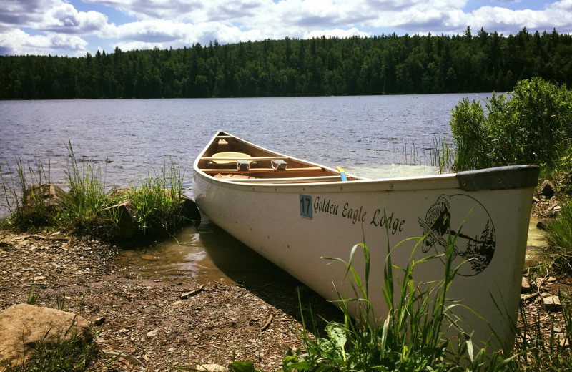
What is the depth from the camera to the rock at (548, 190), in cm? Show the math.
Opposite edges: (546, 179), (546, 198)
Physical span across the line of sight ≈ 30.8 cm
Apparent span = 198 - 179 = 19 px
Focal length ≈ 450 px
Depth = focal length · physical span / apparent span = 450 · 30.8 / 19 = 729.5 cm
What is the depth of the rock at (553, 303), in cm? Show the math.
Opposite edges: (541, 304), (561, 304)
Physical span across the line of sight ≈ 16.4 cm
Apparent span = 561 - 541 = 20 px
Depth = focal length · physical span / apparent span = 450 · 16.4 / 20 = 369.0 cm
